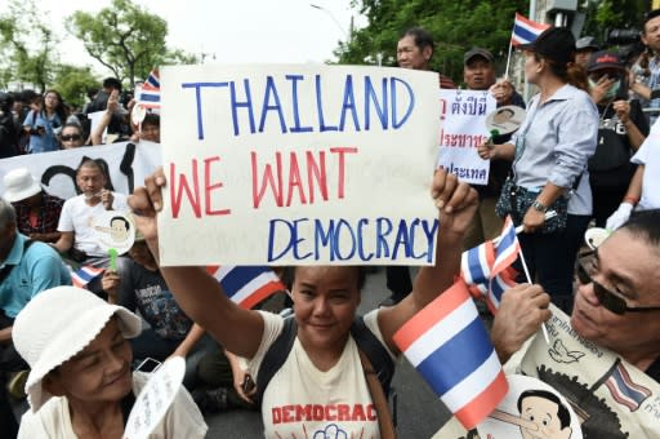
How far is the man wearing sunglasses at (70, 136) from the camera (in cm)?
602.0
